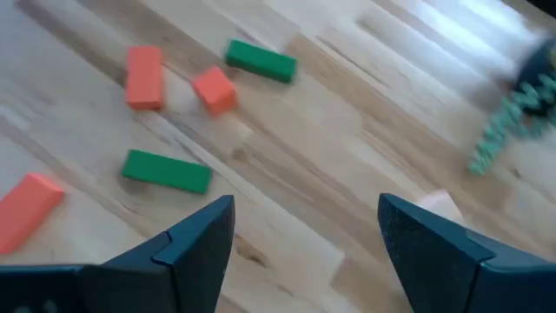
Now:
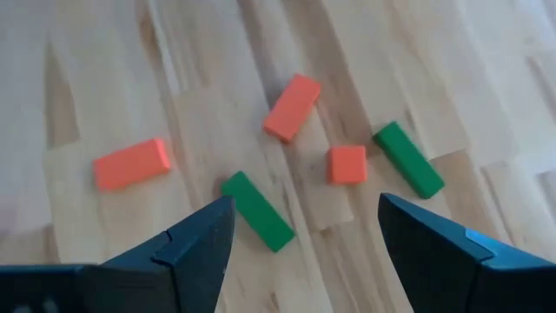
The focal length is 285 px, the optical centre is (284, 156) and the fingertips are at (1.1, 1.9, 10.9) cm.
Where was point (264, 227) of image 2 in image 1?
[181, 180]
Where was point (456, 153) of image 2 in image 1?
[293, 37]
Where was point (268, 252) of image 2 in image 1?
[196, 197]
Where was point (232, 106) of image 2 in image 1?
[90, 106]
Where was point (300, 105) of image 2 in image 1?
[147, 69]
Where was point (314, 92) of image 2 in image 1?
[156, 53]
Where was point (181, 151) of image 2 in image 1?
[64, 170]
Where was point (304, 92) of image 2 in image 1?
[144, 57]
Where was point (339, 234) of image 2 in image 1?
[250, 148]
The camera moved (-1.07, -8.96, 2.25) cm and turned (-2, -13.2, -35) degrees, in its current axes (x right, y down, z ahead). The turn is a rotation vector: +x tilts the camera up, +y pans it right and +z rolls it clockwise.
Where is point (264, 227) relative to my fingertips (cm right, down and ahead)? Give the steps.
Same point in image 1: (181, 180)
Lens distortion: small
Without the rotation = (181, 180) rotated by (2, 13.2, 35) degrees = (254, 128)
Parallax in y = 128 − 227 = -99 px
Pixels from centre = 128 − 156 = -28 px
Depth = (focal length × move down − pixels from centre × move ahead) ÷ parallax = (285 × (-8.96) − (-28) × 2.25) ÷ (-99) = (-2553.6 − (-63)) ÷ (-99) = -2490.6 ÷ (-99) = 25.2 cm
Right of the camera = (x − centre x) × depth ÷ focal length = (264 − 284) × 25.2 ÷ 285 = -1.8 cm
Down from the camera = (y − centre y) × depth ÷ focal length = (227 − 156) × 25.2 ÷ 285 = 6.3 cm
From the fingertips = (right, down, depth) − fingertips = (-1.8, 6.3, 25.2) − (1.1, 1.9, 10.9) = (-2.9, 4.4, 14.3) cm
Would the fingertips close on that exact spot? no
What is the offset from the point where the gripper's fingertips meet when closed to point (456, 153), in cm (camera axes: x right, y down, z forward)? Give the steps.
Same point in image 1: (293, 37)
Lens distortion: small
Without the rotation = (293, 37) rotated by (2, 13.2, 35) degrees = (433, 67)
Parallax in y = 67 − 153 = -86 px
Pixels from centre = 67 − 156 = -89 px
Depth = (focal length × move down − pixels from centre × move ahead) ÷ parallax = (285 × (-8.96) − (-89) × 2.25) ÷ (-86) = (-2553.6 − (-200.25)) ÷ (-86) = -2353.35 ÷ (-86) = 27.4 cm
Right of the camera ≈ 16.8 cm
Down from the camera ≈ -0.3 cm
From the fingertips = (right, down, depth) − fingertips = (16.8, -0.3, 27.4) − (1.1, 1.9, 10.9) = (15.7, -2.2, 16.5) cm
Would the fingertips close on that exact spot? no
